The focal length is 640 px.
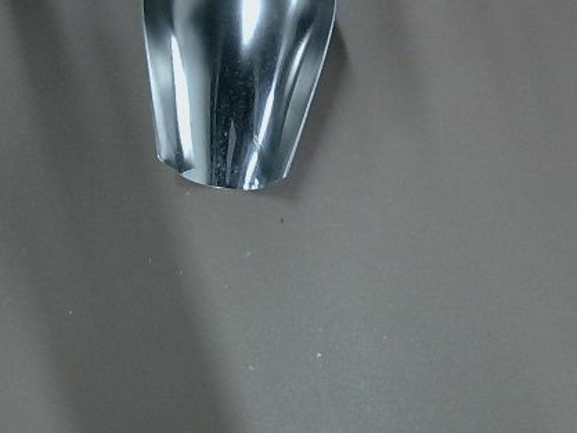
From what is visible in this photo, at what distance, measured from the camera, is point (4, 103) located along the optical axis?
13.92 inches

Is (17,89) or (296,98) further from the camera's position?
(17,89)

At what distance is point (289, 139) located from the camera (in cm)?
33.5

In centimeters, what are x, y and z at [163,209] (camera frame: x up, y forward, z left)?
(0.4, 35.8, 7.0)

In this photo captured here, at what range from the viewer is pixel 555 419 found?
1.204 ft

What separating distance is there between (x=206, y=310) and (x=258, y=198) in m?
0.069

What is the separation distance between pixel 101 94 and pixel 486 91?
213 mm

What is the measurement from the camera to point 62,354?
36.5 cm

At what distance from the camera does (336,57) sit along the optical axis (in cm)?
35.0

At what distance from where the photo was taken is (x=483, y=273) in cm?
36.0

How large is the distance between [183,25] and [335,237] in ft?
0.459

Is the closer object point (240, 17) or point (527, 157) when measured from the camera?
point (240, 17)

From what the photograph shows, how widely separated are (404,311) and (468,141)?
0.101m

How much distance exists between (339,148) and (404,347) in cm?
11.8

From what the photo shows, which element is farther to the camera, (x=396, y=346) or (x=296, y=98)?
(x=396, y=346)

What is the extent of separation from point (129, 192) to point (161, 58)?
0.261 ft

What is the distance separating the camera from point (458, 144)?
35.3 cm

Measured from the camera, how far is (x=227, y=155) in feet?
1.100

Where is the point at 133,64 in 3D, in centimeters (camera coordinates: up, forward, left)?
(8.5, 35.1, 8.6)

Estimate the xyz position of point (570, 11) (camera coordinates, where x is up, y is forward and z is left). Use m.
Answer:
(0.113, 0.346, -0.155)

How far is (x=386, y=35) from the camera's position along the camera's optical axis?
1.143 ft
